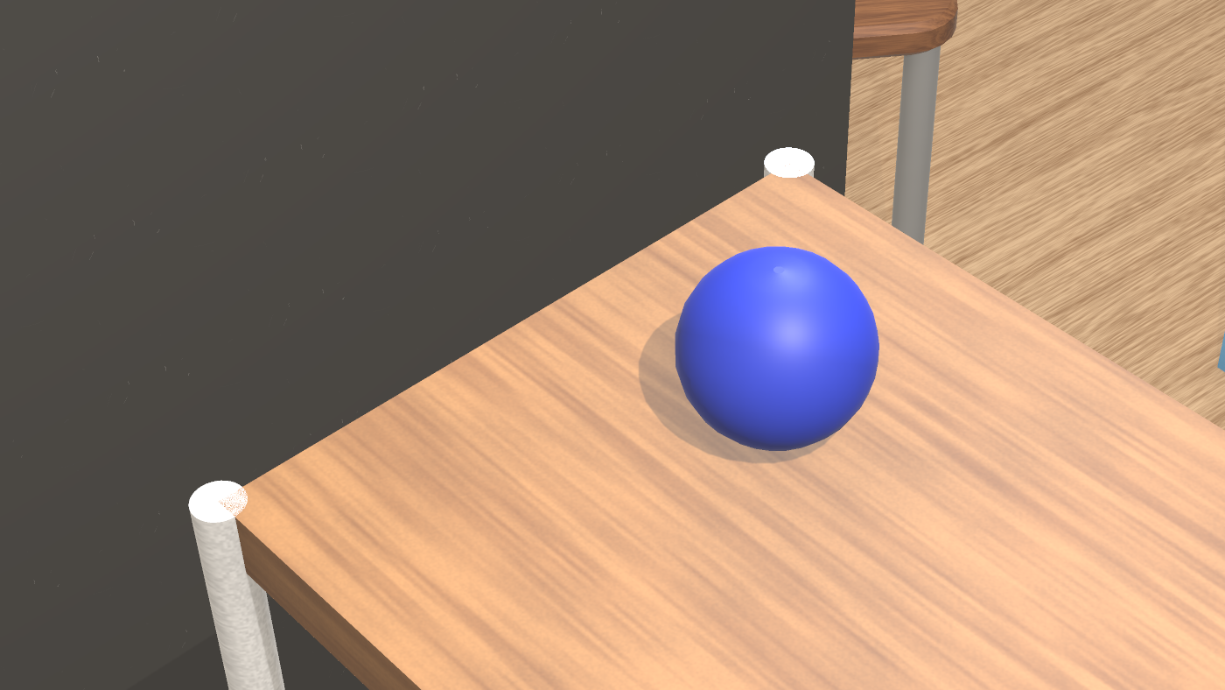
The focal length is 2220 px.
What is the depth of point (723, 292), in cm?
42.1
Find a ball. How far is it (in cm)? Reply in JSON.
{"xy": [776, 348], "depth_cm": 41.4}
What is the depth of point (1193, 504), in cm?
42.7
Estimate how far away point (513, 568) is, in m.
0.419
